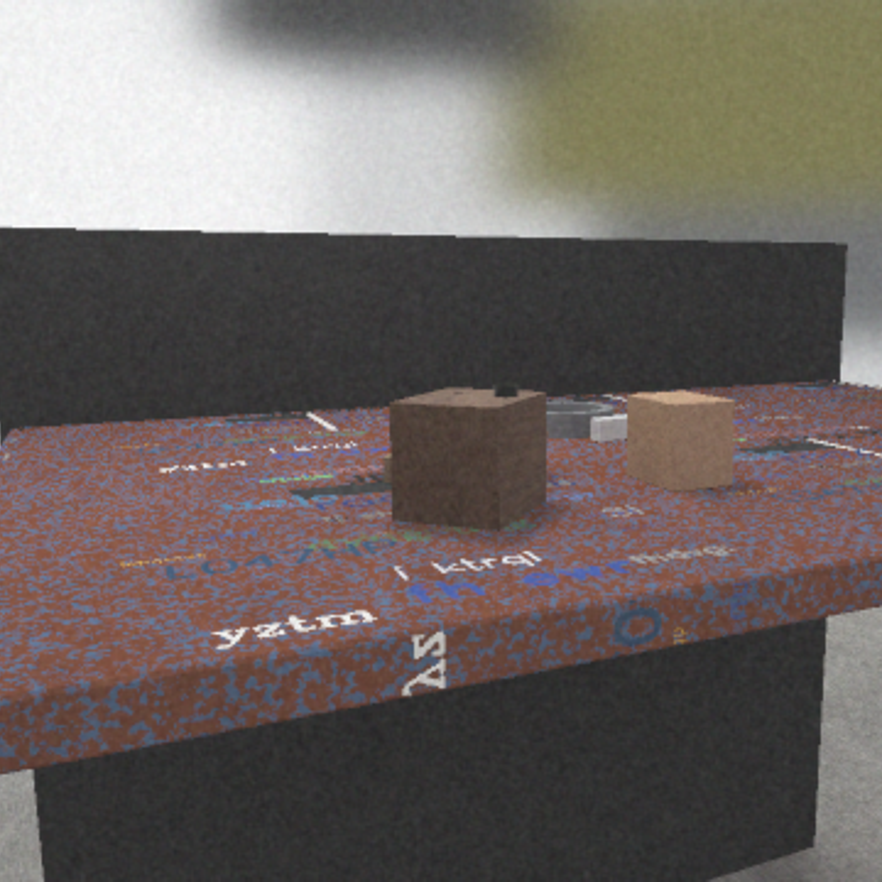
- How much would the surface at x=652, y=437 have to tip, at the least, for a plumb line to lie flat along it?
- 0 deg
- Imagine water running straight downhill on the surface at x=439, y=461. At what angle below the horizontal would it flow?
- 90 deg
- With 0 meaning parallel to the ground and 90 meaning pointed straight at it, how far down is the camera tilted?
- 10 deg
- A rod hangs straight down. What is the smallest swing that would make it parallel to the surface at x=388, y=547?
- 90 deg
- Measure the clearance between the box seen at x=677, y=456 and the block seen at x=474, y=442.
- 9.1 cm
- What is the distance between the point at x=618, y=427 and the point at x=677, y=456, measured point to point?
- 22.2 cm
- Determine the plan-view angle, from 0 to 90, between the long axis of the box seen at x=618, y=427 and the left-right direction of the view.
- 28 deg
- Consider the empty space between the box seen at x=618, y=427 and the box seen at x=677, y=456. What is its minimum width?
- 14.1 cm
